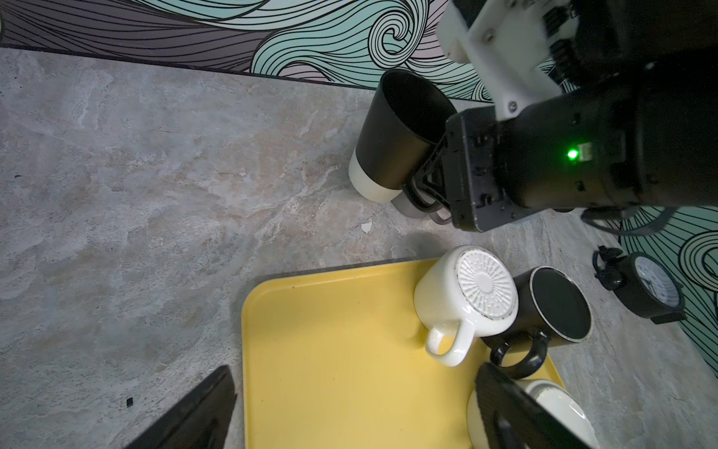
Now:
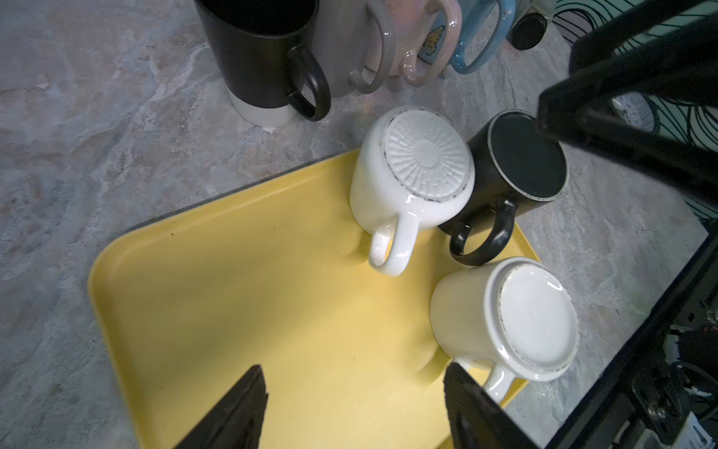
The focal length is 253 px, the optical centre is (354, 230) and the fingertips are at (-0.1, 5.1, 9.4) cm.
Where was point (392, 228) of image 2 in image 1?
[452, 328]
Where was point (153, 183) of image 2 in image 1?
[288, 249]
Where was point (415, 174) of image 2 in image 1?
[476, 295]
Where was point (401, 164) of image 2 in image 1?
[466, 285]
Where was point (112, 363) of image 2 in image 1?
[243, 369]
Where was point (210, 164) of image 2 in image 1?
[324, 245]
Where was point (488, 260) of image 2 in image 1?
[524, 377]
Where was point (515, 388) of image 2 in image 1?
out of view
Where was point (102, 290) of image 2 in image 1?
[246, 314]
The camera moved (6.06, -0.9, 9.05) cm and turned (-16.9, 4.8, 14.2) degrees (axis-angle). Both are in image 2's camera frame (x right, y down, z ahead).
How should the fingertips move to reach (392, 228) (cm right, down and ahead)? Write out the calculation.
Match in image 1: (452, 328)
Lens distortion: small
Without the rotation = (452, 328) rotated by (16.9, -4.8, -14.2) degrees = (434, 226)
Parallax in x = 434 - 392 = 42 px
Pixels from centre = 434 - 354 = 80 px
Depth = (focal length · move right - pixels from centre · move ahead) / parallax = (253 · 6.06 - 80 · 9.05) / 42 = (1533.18 - 724) / 42 = 809.18 / 42 = 19.3 cm
Right of the camera = (x - centre x) · depth / focal length = (392 - 354) · 19.3 / 253 = 2.9 cm
Down from the camera = (y - centre y) · depth / focal length = (228 - 230) · 19.3 / 253 = -0.2 cm
Offset = (right, down, depth) - fingertips = (2.9, -0.2, 19.3) - (-0.1, 5.1, 9.4) = (3.0, -5.3, 9.9) cm
Would the fingertips close on that exact spot? no
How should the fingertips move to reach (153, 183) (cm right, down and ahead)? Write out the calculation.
Match in image 1: (288, 249)
Lens distortion: small
Without the rotation = (288, 249) rotated by (16.9, -4.8, -14.2) degrees = (261, 193)
Parallax in x = 261 - 153 = 108 px
Pixels from centre = 261 - 354 = -93 px
Depth = (focal length · move right - pixels from centre · move ahead) / parallax = (253 · 6.06 - (-93) · 9.05) / 108 = (1533.18 - (-841.65)) / 108 = 2374.83 / 108 = 22.0 cm
Right of the camera ≈ -17.5 cm
Down from the camera ≈ -3.9 cm
Offset = (right, down, depth) - fingertips = (-17.5, -3.9, 22.0) - (-0.1, 5.1, 9.4) = (-17.4, -9.0, 12.6) cm
Would the fingertips close on that exact spot? no
